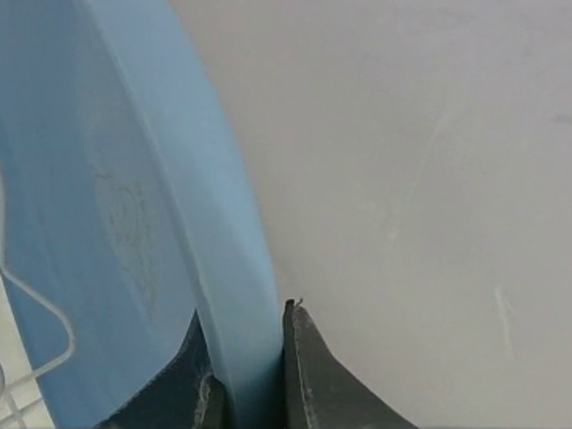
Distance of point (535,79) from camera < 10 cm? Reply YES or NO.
NO
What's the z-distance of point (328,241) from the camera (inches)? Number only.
14.6
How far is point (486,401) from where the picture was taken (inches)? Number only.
14.0
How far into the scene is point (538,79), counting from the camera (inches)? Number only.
10.7
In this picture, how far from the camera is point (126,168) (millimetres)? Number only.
190
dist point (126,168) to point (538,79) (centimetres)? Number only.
18.5
